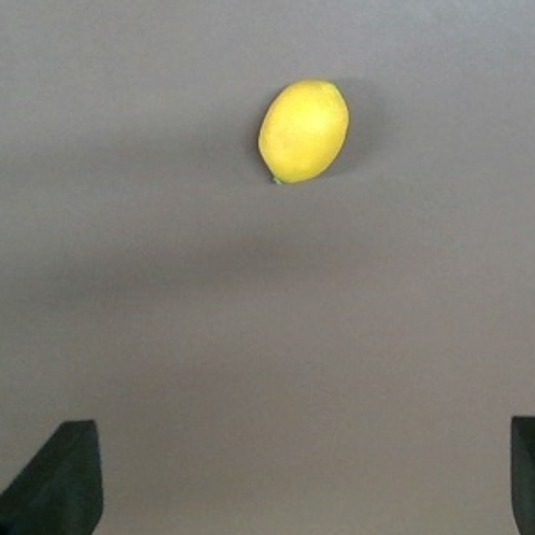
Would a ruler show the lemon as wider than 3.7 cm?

yes

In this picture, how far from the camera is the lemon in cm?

52.2

